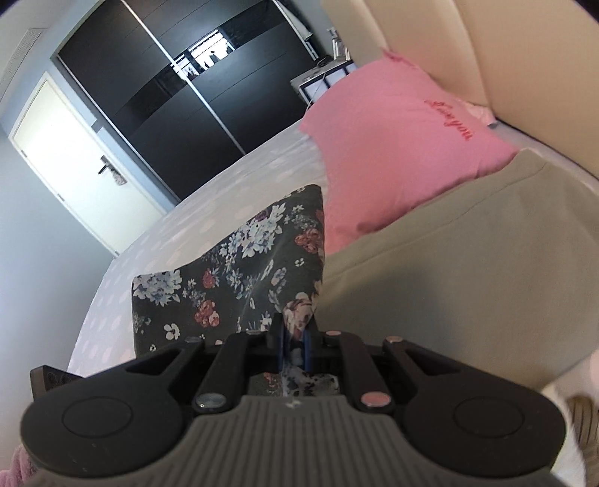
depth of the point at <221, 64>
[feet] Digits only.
4.8
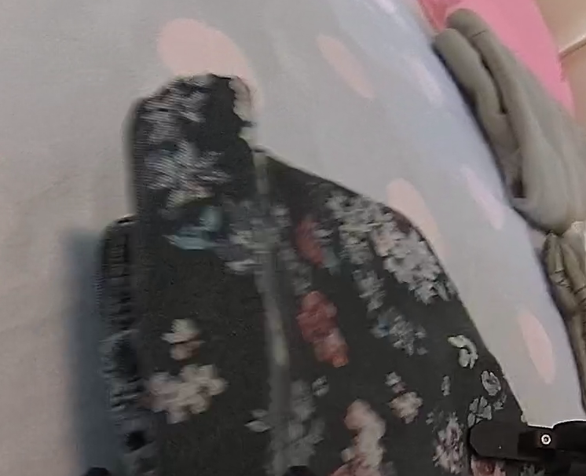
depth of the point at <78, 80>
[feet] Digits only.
0.7
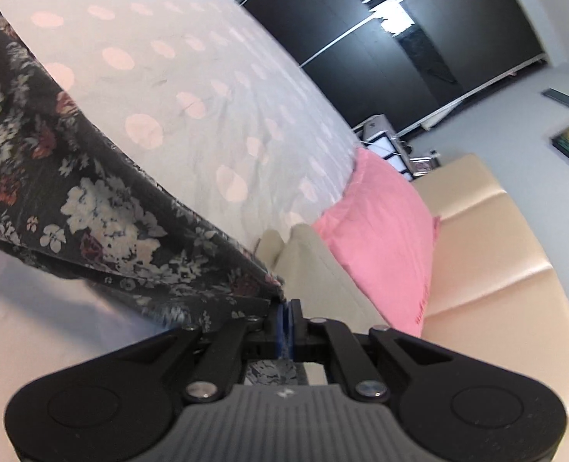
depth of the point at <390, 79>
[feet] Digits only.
5.3
